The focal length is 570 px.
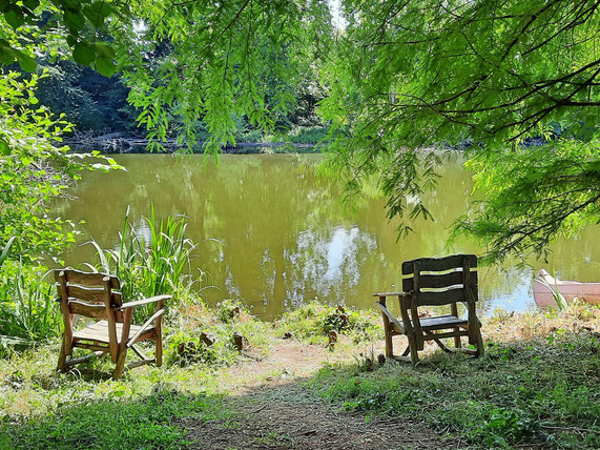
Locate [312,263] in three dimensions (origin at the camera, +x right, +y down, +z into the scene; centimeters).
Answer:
(24, 71, 1057)

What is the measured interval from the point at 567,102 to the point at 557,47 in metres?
0.75

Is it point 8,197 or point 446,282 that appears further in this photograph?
point 8,197

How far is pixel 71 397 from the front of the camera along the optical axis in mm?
3770

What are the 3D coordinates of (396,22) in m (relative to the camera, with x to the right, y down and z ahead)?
(0.52, -1.09, 3.08)

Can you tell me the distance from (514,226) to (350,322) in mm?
3589

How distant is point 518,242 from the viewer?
3.53 metres

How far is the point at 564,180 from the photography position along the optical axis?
324cm

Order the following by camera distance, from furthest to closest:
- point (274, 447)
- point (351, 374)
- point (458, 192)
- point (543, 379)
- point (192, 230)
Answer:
point (458, 192) > point (192, 230) > point (351, 374) > point (543, 379) > point (274, 447)

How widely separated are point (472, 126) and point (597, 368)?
1.79 m

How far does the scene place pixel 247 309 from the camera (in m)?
8.16

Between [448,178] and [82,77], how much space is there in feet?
94.2

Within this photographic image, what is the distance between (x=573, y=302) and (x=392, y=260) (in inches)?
169

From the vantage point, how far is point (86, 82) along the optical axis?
40501mm

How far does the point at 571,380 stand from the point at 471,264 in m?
1.34

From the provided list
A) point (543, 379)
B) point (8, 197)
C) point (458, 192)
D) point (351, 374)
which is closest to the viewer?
point (543, 379)

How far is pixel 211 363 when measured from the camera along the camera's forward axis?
211 inches

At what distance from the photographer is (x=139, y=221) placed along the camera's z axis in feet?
45.4

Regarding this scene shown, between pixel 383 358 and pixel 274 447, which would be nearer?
pixel 274 447

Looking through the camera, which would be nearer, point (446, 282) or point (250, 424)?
point (250, 424)

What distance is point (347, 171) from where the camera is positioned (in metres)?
3.44

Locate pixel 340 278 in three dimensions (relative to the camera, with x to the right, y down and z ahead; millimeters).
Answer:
(703, 909, 9775)

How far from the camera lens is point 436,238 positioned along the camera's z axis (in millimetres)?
12501
